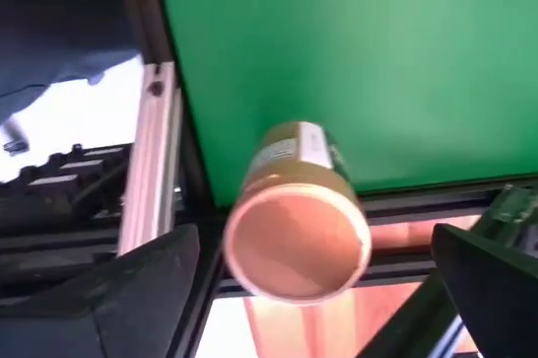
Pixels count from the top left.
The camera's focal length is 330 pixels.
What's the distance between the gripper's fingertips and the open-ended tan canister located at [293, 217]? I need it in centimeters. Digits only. 2.0
